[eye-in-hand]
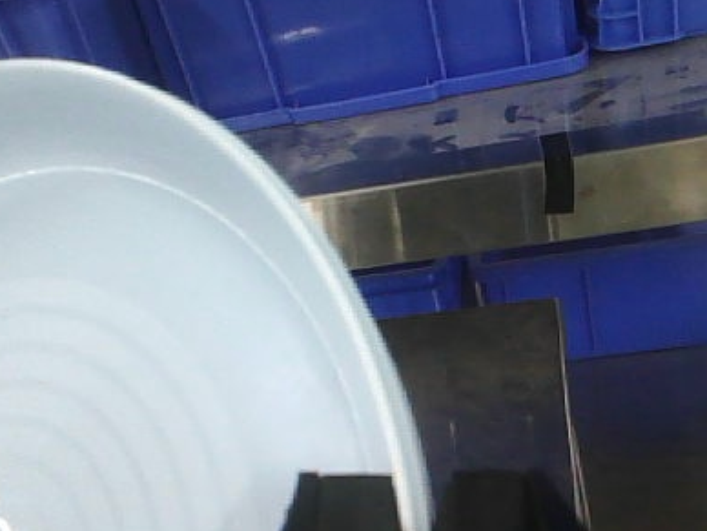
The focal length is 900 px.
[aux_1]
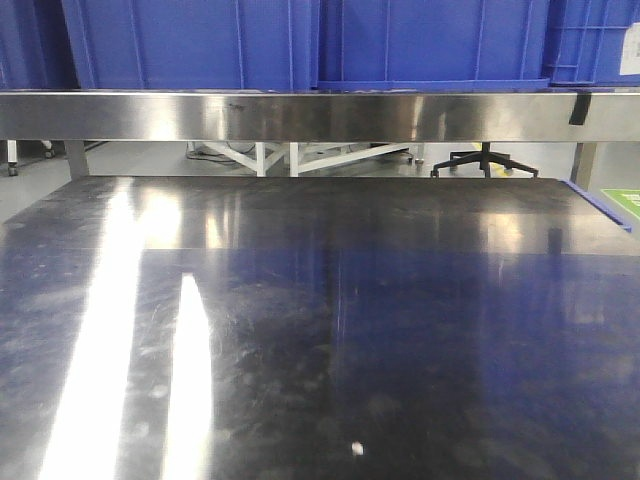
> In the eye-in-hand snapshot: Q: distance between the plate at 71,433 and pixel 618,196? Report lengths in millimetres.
About 445 millimetres
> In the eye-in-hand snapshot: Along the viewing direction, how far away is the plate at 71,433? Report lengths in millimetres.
About 164 millimetres
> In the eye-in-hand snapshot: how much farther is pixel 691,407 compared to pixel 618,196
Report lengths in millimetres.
About 474 millimetres
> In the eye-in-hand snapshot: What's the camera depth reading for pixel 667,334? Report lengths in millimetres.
About 1114 millimetres
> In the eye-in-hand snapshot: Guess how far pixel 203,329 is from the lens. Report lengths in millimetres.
About 154 millimetres
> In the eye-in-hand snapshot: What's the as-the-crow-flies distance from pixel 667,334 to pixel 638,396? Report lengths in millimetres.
About 99 millimetres
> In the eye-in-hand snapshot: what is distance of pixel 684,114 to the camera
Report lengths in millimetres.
About 520 millimetres
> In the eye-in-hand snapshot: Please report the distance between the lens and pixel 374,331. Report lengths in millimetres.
About 128 millimetres
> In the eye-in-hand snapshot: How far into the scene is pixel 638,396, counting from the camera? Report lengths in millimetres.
About 1067 millimetres
